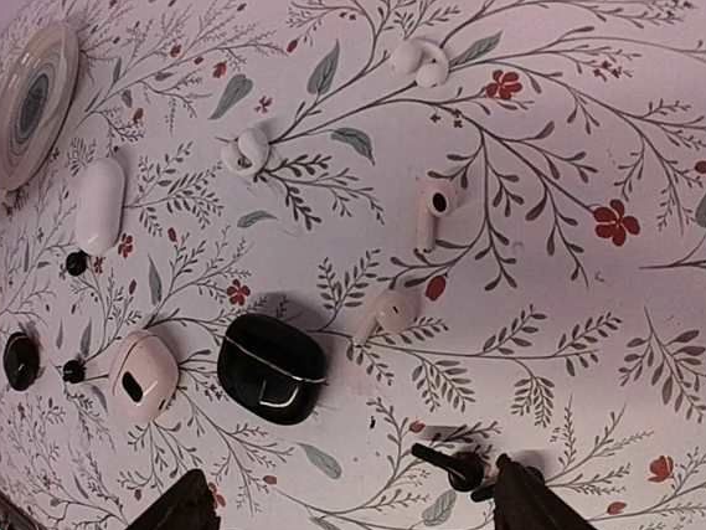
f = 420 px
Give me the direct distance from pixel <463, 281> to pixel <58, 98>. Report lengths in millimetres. ~342 millimetres.
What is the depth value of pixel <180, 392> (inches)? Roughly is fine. ~9 inches.
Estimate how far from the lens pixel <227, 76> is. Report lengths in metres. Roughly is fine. ~0.23 metres.
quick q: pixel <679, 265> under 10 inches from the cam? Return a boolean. True
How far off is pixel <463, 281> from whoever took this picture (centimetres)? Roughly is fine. ~17 centimetres.
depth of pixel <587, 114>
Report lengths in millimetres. ~152 millimetres.
